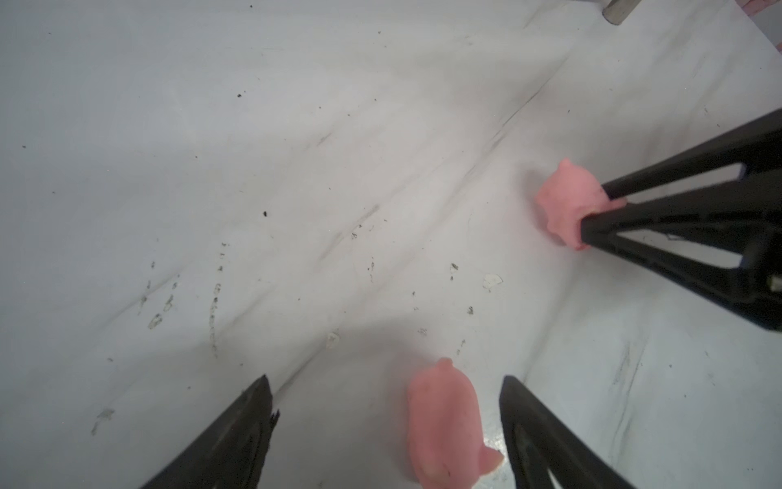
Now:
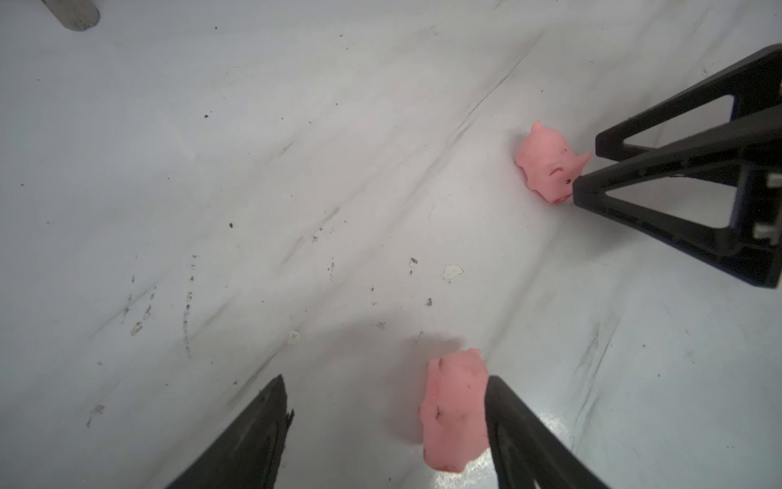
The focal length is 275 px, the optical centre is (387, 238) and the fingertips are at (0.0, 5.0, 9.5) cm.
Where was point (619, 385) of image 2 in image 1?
[651, 404]
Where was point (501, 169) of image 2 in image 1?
[535, 182]
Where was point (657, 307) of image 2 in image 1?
[680, 329]
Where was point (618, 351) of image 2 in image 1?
[648, 370]
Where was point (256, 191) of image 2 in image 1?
[292, 180]
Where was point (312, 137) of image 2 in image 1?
[350, 130]
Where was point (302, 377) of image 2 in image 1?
[341, 384]
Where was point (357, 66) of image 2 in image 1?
[395, 65]
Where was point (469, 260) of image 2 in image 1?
[508, 270]
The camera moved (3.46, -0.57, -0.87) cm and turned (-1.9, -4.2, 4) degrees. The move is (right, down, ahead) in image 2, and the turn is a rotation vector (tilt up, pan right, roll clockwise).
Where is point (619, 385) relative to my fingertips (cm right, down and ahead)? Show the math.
Match in image 1: (651, 404)
Lens distortion: small
Without the rotation = (651, 404) rotated by (1.9, 4.2, -4) degrees = (699, 384)
Disparity in x = 699 - 619 = 80 px
Pixels from centre = 699 - 387 = 312 px
Depth = (focal length * move right - pixels from centre * move ahead) / disparity = (275 * 3.46 - 312 * (-0.87)) / 80 = (951.5 - (-271.44)) / 80 = 1222.94 / 80 = 15.3 cm
Right of the camera: about 13.0 cm
Down from the camera: about 7.8 cm
Offset = (right, down, depth) - fingertips = (13.0, 7.8, 15.3) - (0.0, 5.0, 9.5) = (13.0, 2.8, 5.8) cm
Would closing now pinch that exact spot? no
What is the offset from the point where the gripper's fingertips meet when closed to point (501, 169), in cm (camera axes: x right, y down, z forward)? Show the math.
Match in image 1: (535, 182)
Lens distortion: small
Without the rotation = (535, 182) rotated by (1.9, 4.2, -4) degrees = (559, 158)
Disparity in x = 559 - 501 = 58 px
Pixels from centre = 559 - 387 = 172 px
Depth = (focal length * move right - pixels from centre * move ahead) / disparity = (275 * 3.46 - 172 * (-0.87)) / 58 = (951.5 - (-149.64)) / 58 = 1101.14 / 58 = 19.0 cm
Right of the camera: about 7.9 cm
Down from the camera: about -4.5 cm
Offset = (right, down, depth) - fingertips = (7.9, -4.5, 19.0) - (0.0, 5.0, 9.5) = (7.9, -9.5, 9.5) cm
Would closing now pinch that exact spot? no
